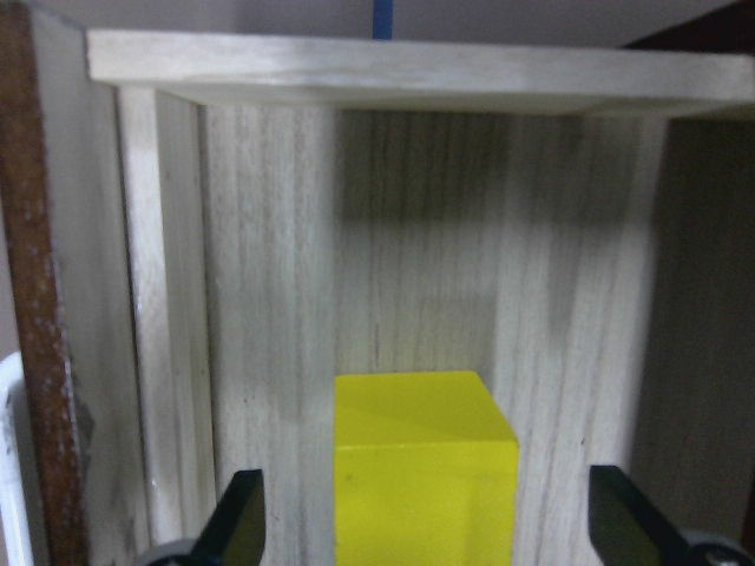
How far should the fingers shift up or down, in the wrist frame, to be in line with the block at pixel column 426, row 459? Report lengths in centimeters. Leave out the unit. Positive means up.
1.1
